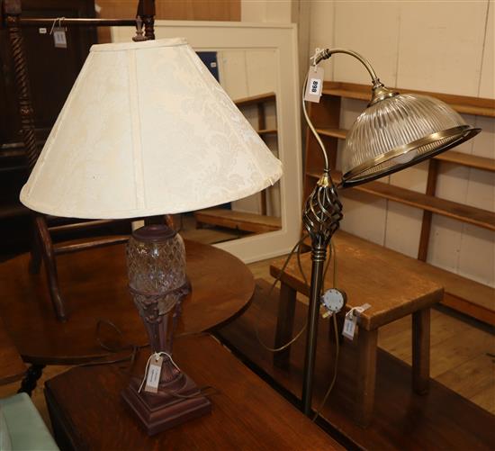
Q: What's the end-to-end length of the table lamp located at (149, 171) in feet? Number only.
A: 2.1
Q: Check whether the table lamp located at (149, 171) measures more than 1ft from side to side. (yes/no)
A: Yes.
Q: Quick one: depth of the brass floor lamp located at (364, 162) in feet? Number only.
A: 5.3
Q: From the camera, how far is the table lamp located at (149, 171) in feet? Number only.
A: 4.5
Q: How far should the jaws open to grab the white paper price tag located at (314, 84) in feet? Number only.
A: 0.1
